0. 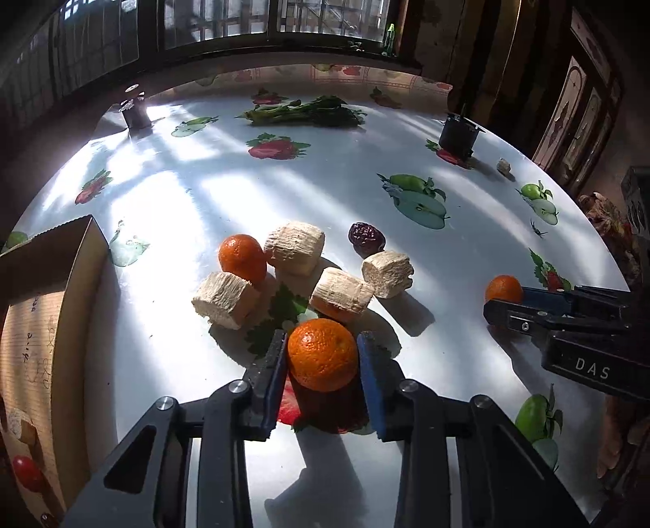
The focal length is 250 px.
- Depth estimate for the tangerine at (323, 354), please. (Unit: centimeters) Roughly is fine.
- Measured from the camera, the tangerine at (323, 354) is 10cm away.
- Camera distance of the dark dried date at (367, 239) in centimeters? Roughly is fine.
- The z-distance from the camera to the dark dried date at (367, 239) is 17cm.
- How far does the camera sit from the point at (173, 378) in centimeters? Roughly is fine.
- From the lens, the point at (173, 378) is about 11cm away.
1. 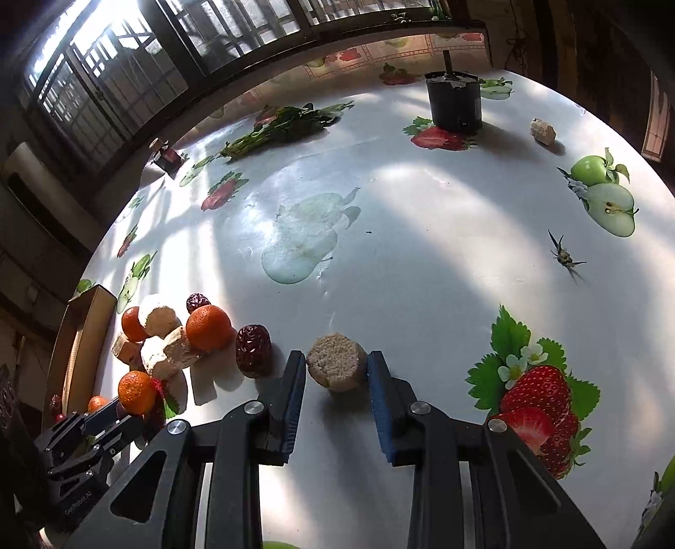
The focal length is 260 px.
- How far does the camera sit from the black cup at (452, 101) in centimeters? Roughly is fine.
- The range from the camera to the black cup at (452, 101) is 18cm.
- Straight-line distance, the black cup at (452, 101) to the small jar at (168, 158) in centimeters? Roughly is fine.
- Going straight from the black cup at (452, 101) to the small jar at (168, 158) covers 62cm.
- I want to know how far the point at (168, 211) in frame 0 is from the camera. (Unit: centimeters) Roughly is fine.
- Measured from the camera, the point at (168, 211) in frame 0 is 19cm away.
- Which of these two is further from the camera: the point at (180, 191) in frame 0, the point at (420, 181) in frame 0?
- From the camera's viewpoint, the farther of the point at (180, 191) in frame 0 and the point at (420, 181) in frame 0 is the point at (420, 181) in frame 0.
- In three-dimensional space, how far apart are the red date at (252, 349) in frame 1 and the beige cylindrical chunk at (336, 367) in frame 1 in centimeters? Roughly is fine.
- The distance from the red date at (252, 349) in frame 1 to the beige cylindrical chunk at (336, 367) in frame 1 is 5cm.
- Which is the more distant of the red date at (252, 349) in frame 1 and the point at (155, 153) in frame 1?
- Comparing the point at (155, 153) in frame 1 and the red date at (252, 349) in frame 1, the more distant object is the point at (155, 153) in frame 1.
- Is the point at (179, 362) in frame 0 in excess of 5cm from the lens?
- Yes
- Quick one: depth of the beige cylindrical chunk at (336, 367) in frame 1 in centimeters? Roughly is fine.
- In camera coordinates, the beige cylindrical chunk at (336, 367) in frame 1 has a depth of 12cm.
